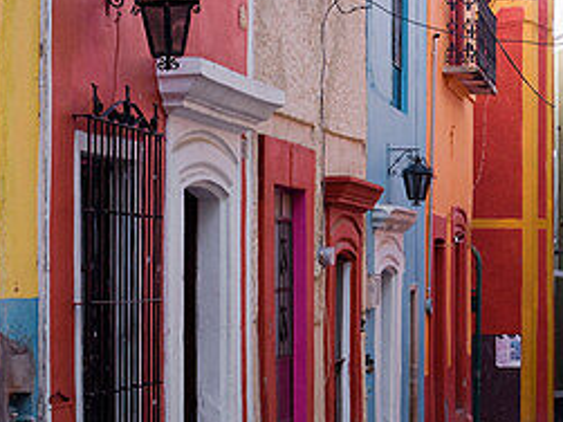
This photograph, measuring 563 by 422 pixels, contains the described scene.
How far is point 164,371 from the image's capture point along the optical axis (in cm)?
1266

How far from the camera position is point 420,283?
2329 centimetres

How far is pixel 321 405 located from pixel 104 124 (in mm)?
6132

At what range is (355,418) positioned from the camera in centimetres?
1890

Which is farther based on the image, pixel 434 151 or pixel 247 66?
pixel 434 151

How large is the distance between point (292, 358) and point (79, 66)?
5.72 metres

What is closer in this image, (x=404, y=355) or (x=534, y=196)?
(x=404, y=355)

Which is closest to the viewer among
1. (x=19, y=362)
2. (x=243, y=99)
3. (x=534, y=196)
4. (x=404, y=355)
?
(x=19, y=362)

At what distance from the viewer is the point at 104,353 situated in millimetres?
11619

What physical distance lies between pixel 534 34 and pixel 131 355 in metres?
25.1

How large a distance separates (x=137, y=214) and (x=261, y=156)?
3024 millimetres

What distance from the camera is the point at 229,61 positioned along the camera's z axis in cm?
1408

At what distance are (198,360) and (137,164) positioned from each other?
7.85 feet

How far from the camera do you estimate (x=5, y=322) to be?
10.2 m

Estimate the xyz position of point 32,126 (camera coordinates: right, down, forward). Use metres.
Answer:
(-1.16, -0.40, 10.58)

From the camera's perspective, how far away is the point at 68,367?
11.0 meters

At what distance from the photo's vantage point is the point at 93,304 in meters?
11.4

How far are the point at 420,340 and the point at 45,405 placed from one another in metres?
12.8

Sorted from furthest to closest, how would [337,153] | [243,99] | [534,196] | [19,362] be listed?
[534,196], [337,153], [243,99], [19,362]

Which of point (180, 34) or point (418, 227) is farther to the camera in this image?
point (418, 227)

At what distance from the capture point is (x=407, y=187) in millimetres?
20814

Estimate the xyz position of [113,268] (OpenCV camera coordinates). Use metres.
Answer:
(-0.87, 0.30, 11.64)

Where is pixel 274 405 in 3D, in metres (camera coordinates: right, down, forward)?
(-0.04, 1.36, 15.29)
